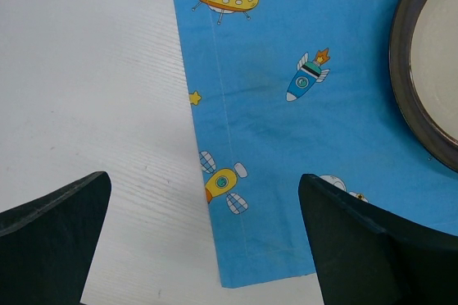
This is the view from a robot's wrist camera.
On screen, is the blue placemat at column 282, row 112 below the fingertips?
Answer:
No.
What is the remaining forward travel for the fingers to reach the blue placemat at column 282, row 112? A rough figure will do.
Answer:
Roughly 0.12 m.
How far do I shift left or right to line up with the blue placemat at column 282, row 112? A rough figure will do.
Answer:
It comes to 0.06 m right.
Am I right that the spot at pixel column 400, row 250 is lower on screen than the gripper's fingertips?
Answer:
Yes.
